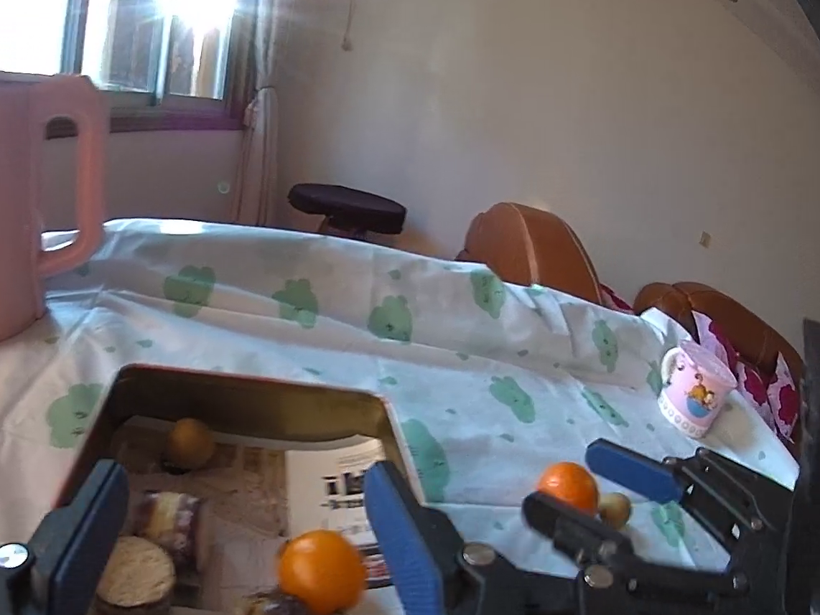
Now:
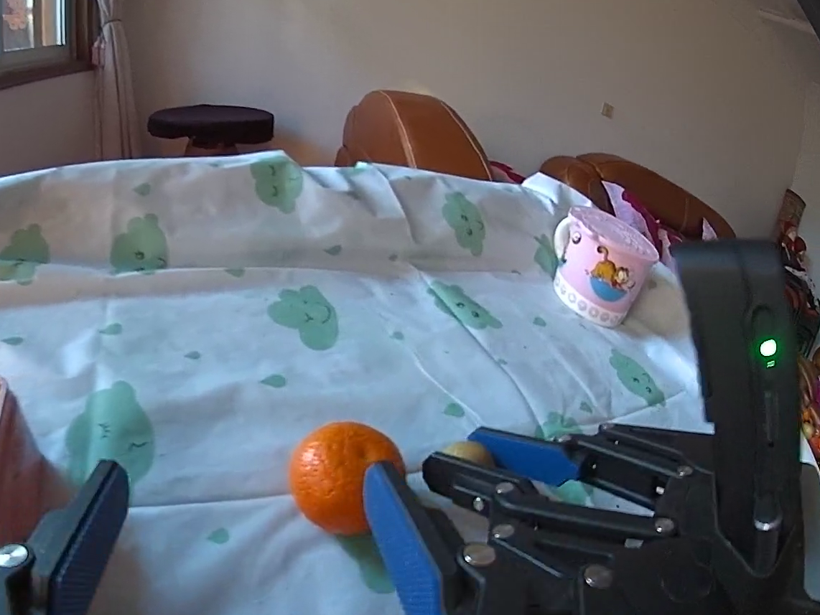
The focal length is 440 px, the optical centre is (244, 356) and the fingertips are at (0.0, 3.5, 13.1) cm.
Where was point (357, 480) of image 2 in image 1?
[582, 492]
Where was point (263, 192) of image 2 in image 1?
[478, 298]
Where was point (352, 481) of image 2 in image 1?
[580, 492]
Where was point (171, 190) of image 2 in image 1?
[416, 280]
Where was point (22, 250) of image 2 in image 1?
[294, 298]
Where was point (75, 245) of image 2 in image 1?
[339, 305]
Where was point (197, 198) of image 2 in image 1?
[434, 292]
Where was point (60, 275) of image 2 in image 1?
[337, 328]
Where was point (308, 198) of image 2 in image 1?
[509, 309]
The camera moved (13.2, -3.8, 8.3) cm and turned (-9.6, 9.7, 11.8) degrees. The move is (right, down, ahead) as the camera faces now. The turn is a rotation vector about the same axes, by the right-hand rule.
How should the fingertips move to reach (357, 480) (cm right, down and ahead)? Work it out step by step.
Same point in image 1: (582, 492)
Lens distortion: too large to triangulate
Depth ≈ 15.0 cm
Right of the camera ≈ 4.0 cm
Down from the camera ≈ 4.4 cm
From the fingertips = (right, down, depth) - fingertips = (4.0, 4.4, 15.0) - (0.0, 3.5, 13.1) = (4.0, 0.9, 1.9) cm
Would the fingertips close on that exact spot? no
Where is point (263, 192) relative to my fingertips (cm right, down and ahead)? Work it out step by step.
Same point in image 1: (478, 298)
Lens distortion: too large to triangulate
Depth ≈ 33.8 cm
Right of the camera ≈ 1.5 cm
Down from the camera ≈ -13.3 cm
From the fingertips = (right, down, depth) - fingertips = (1.5, -13.3, 33.8) - (0.0, 3.5, 13.1) = (1.5, -16.8, 20.7) cm
Would the fingertips close on that exact spot? no
